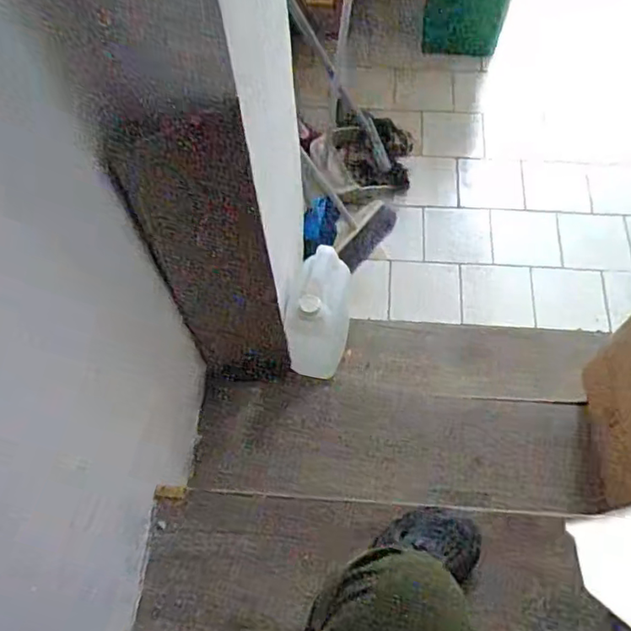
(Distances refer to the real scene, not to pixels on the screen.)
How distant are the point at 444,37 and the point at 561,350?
1.156 m

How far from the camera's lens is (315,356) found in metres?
1.207

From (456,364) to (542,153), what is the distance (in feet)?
2.973

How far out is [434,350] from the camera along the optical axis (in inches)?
55.63

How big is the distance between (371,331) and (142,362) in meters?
0.653

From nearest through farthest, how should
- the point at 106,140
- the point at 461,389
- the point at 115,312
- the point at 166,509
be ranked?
the point at 106,140
the point at 115,312
the point at 166,509
the point at 461,389

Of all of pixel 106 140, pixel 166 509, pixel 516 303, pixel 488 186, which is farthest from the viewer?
pixel 488 186

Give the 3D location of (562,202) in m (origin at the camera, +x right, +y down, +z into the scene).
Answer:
(0.754, -0.344, 1.795)

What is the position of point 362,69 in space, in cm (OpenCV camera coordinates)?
(14.6, -76.9, 183.6)

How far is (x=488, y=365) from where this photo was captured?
142.5cm

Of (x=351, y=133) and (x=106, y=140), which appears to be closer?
(x=106, y=140)

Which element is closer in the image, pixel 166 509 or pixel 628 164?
pixel 166 509

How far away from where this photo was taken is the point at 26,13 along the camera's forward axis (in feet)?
1.502

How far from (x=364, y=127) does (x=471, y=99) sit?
0.497m

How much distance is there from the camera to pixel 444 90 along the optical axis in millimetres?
1978

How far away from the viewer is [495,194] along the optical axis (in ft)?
5.993

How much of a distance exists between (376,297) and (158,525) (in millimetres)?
941

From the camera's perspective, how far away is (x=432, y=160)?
1.901m

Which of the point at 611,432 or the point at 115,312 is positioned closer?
the point at 115,312

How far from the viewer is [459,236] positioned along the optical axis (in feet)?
5.740

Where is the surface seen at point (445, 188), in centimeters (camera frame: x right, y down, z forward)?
(40.9, -39.8, 184.2)

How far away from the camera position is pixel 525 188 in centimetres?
183.7

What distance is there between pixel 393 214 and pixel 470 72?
660 millimetres
